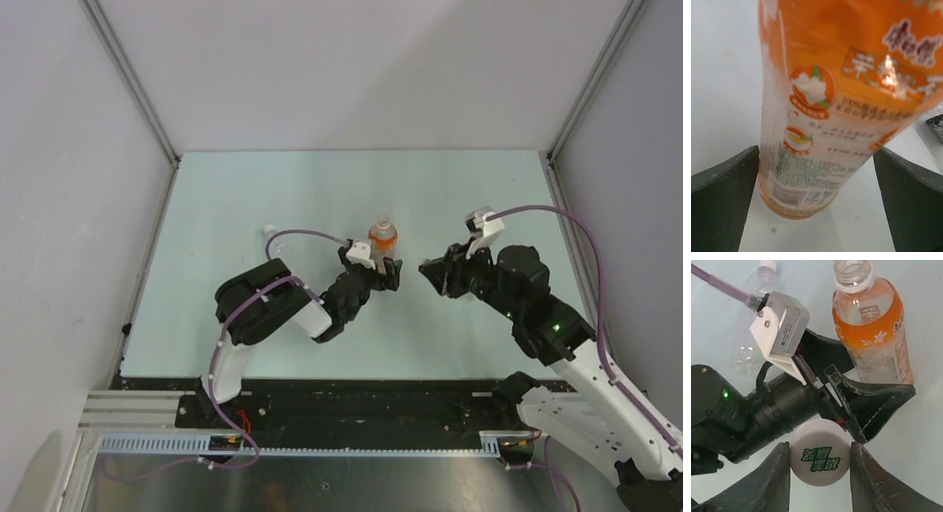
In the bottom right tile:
Tell me how much more distant point (840, 409) is than the printed cap seen at (819, 452). Roughly is fine.
~144 mm
Tell me how much more distant the small white cap seen at (767, 264) is than point (886, 344). Roughly is fine.
~269 mm
Tell me how much more distant point (744, 358) is than the orange bottle seen at (872, 331). Roughly is fine.
~263 mm
Tell me how much more distant point (786, 283) is than point (781, 464). Roughly is fine.
~465 mm
i need the depth for point (830, 301)
Roughly is fine.
~527 mm
Give me the direct distance from the small white cap seen at (767, 264) to the orange bottle seen at (872, 331). Roughly is fine.
~353 mm
Depth to point (922, 269), please. Roughly is fine.
~493 mm
